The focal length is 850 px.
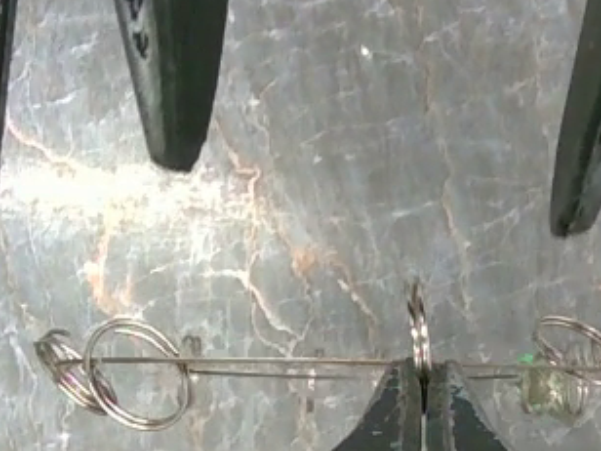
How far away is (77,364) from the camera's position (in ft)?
1.242

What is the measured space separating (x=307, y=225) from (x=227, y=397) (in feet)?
0.279

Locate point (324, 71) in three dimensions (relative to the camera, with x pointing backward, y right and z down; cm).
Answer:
(-41.0, 1.3, -7.3)

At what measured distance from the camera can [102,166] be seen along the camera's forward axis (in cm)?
39.9

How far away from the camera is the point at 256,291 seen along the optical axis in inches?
15.22

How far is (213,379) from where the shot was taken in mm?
378

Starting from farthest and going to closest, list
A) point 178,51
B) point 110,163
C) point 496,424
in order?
point 110,163 > point 496,424 > point 178,51

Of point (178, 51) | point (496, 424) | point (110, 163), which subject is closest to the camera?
point (178, 51)

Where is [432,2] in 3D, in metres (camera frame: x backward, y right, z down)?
(-0.418, 0.066, -0.109)

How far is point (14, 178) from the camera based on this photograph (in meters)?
0.398

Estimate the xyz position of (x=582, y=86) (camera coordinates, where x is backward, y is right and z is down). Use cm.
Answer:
(-11.9, 4.1, -2.0)

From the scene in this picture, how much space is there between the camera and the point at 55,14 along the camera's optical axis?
41.5cm

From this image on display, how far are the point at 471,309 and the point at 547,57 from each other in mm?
133

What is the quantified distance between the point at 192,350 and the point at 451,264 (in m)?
0.123

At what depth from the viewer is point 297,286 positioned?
387 millimetres

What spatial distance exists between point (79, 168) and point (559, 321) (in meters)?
0.229

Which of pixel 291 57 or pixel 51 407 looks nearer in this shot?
pixel 51 407

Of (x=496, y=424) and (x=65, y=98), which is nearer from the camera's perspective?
(x=496, y=424)

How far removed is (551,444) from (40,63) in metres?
0.291

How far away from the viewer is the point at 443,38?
41.4 centimetres

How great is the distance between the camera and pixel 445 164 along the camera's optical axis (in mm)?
400

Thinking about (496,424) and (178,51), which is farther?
(496,424)

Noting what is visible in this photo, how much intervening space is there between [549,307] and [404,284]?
0.070 m
